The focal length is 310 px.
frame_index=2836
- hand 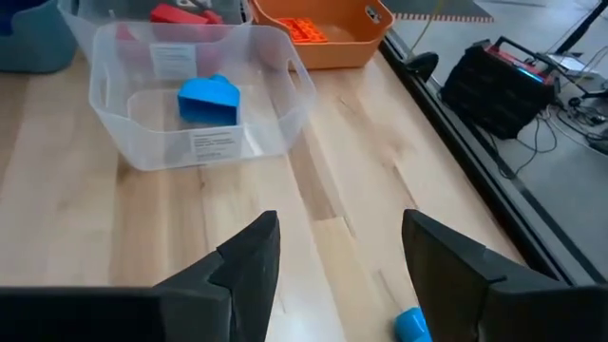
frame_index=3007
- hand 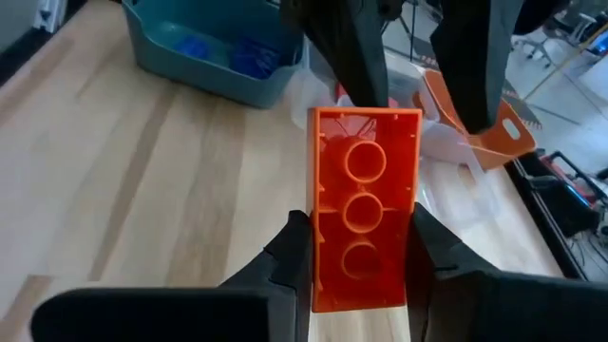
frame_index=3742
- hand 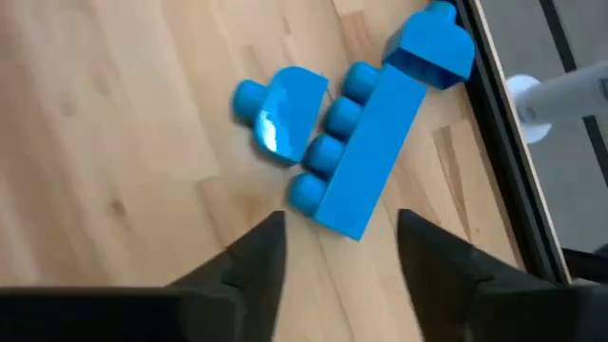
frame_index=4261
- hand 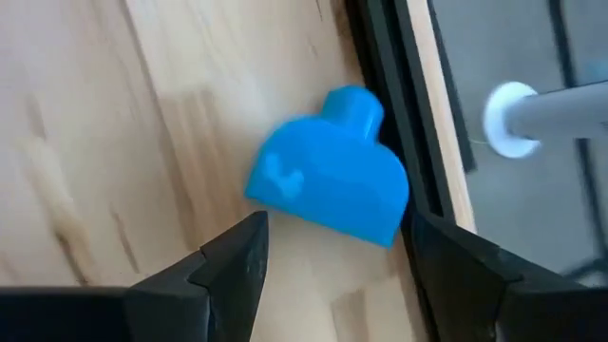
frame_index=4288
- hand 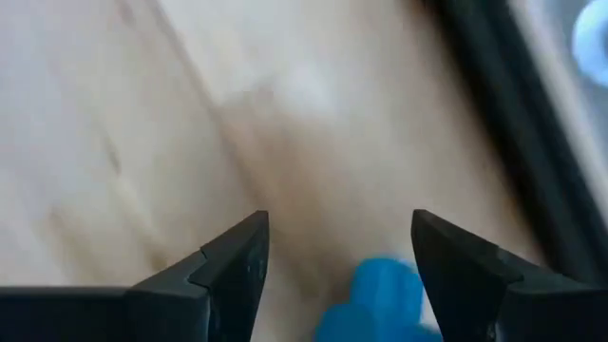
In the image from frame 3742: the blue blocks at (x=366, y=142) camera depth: 22.1 cm
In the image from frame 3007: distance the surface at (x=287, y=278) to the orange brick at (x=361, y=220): 3.4 cm
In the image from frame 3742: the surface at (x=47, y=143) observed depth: 20.4 cm
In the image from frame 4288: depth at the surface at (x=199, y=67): 11.5 cm
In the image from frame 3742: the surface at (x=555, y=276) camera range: 27.1 cm
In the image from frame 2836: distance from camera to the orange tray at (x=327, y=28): 54.8 cm
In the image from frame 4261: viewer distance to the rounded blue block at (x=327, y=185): 11.4 cm
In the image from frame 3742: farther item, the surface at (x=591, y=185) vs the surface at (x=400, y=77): the surface at (x=591, y=185)
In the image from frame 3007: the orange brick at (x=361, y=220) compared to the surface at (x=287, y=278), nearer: the surface at (x=287, y=278)
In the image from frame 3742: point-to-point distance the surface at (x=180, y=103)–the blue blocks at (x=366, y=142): 13.7 cm
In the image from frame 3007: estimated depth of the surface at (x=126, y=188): 27.4 cm
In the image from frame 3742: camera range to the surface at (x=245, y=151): 23.3 cm
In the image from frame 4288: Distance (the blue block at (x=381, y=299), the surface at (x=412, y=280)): 1.6 cm
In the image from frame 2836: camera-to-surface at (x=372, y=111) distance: 43.9 cm
